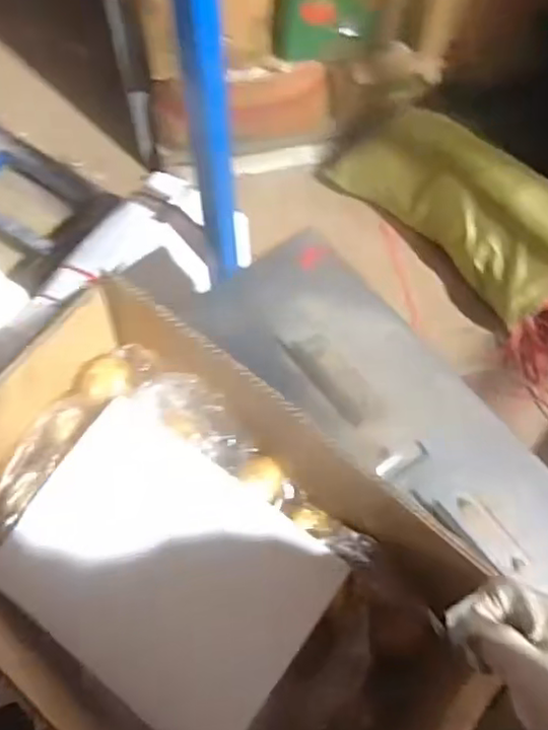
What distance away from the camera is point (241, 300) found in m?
0.892

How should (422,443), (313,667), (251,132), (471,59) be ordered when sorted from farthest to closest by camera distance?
1. (251,132)
2. (471,59)
3. (422,443)
4. (313,667)

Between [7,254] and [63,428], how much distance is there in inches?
51.45

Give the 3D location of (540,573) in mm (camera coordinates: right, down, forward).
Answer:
(299, 235, 716)

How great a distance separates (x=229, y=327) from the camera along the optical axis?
0.885 m

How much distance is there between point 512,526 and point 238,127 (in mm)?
1454

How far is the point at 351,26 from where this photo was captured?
5.301 feet

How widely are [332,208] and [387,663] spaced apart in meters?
1.540

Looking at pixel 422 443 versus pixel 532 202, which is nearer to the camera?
pixel 422 443

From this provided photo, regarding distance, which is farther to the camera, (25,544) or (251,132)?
(251,132)

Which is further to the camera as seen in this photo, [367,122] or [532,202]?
[367,122]

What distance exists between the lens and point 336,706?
498 mm

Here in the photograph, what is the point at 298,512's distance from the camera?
0.564 meters

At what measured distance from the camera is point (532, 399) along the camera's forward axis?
5.442ft

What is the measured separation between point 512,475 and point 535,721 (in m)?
0.398

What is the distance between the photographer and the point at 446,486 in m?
0.762

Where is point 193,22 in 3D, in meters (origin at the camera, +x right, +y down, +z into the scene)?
(-0.105, -0.450, 0.911)

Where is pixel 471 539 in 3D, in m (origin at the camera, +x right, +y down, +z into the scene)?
(0.225, 0.201, 0.732)

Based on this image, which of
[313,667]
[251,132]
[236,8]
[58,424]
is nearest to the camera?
[313,667]

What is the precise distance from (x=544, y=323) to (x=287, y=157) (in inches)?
33.39

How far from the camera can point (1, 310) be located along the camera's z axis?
1360mm

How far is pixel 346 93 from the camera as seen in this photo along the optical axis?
178.2 cm

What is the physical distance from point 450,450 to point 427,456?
28 mm
